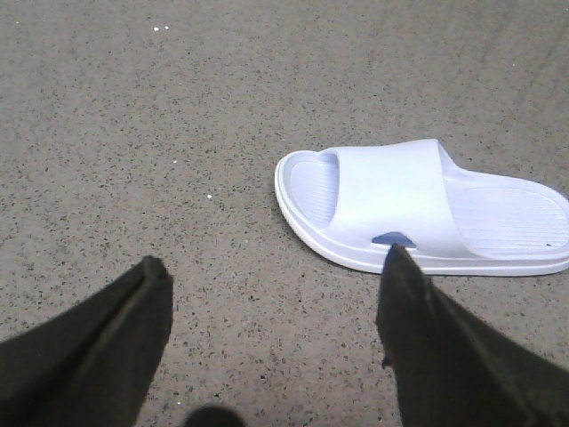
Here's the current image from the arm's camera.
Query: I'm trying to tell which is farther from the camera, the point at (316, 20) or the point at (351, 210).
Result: point at (316, 20)
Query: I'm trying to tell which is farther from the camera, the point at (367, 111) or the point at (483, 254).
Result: point at (367, 111)
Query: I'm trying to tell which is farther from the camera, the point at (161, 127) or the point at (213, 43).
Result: point at (213, 43)
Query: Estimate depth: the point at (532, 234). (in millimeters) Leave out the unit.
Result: 328
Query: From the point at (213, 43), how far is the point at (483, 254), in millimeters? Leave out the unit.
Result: 358
